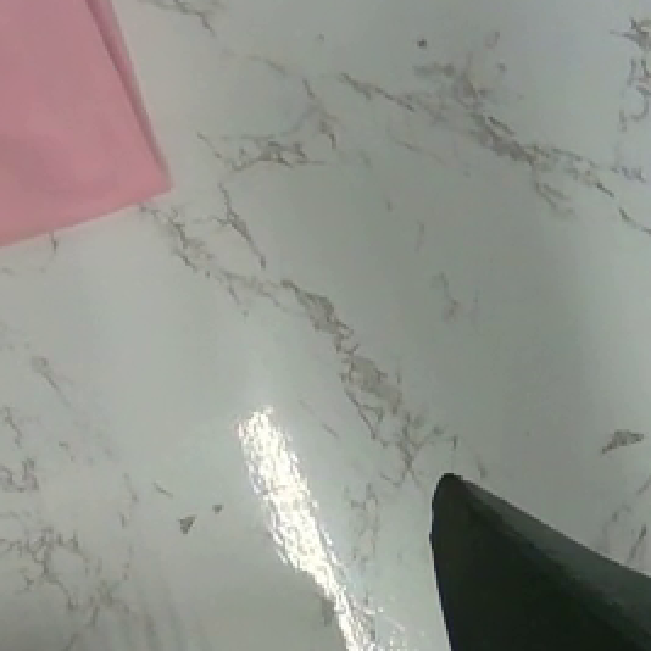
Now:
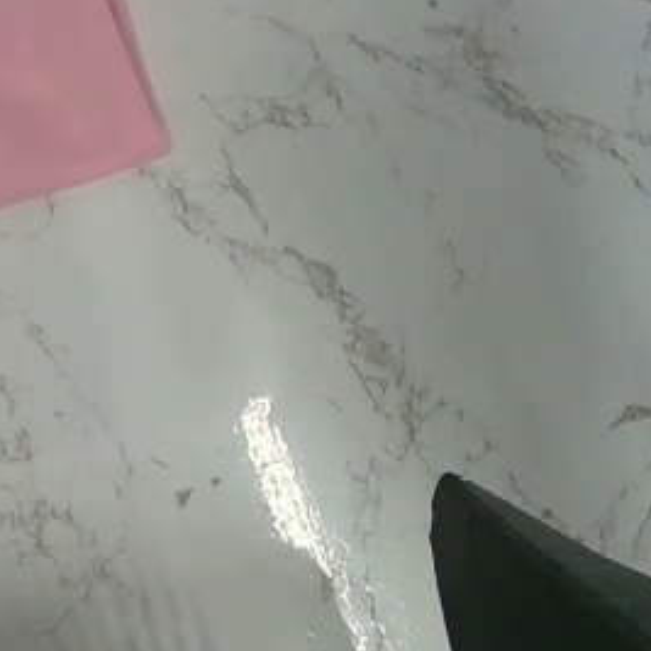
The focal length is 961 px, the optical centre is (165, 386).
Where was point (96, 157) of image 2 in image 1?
[97, 195]
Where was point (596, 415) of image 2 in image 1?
[587, 441]
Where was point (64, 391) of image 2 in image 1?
[69, 422]
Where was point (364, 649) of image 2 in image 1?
out of view
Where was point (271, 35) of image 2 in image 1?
[266, 75]
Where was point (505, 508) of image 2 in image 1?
on the gripper
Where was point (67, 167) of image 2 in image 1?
[69, 205]
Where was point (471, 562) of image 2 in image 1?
on the gripper
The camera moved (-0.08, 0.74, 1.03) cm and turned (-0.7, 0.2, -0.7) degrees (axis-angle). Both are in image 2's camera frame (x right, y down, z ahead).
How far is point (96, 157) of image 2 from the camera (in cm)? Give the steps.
In image 1: (97, 195)
Lens distortion: small
Without the rotation = (97, 195) rotated by (0.7, -0.2, 0.7) degrees = (96, 182)
Parallax in y = 182 − 157 = 25 px
Pixels from centre = 182 − 386 = -204 px
Depth = (focal length × move down − pixels from centre × move ahead) ÷ parallax = (961 × 0.74 − (-204) × 1.03) ÷ 25 = (711.14 − (-210.12)) ÷ 25 = 921.26 ÷ 25 = 36.9 cm
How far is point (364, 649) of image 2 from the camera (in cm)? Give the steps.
In image 1: out of view, so can't triangulate
Depth by eye ≈ 38.3 cm
